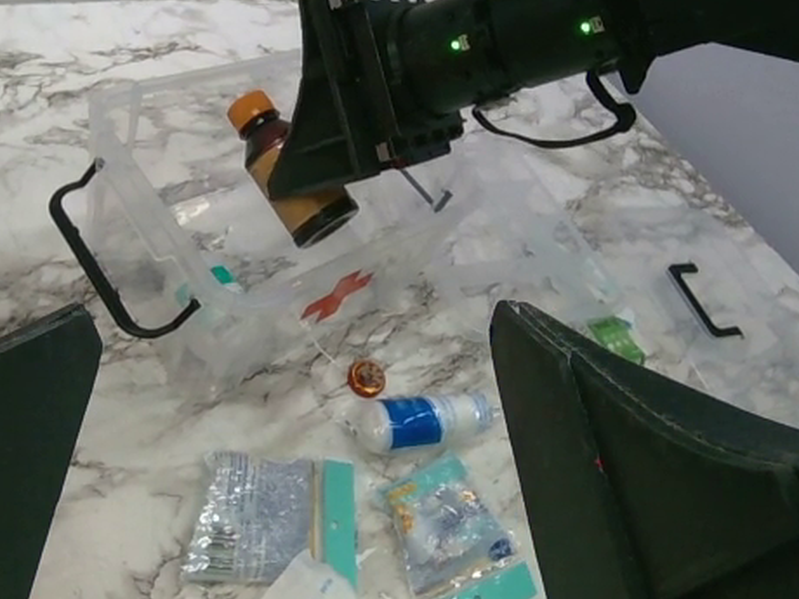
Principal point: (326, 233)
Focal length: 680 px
Operator: What move, in millimetres along the camera axes (x right, y up, z backward), would bring the gripper's fingertips exactly to the black handle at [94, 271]?
Robot: -115, -2, -211
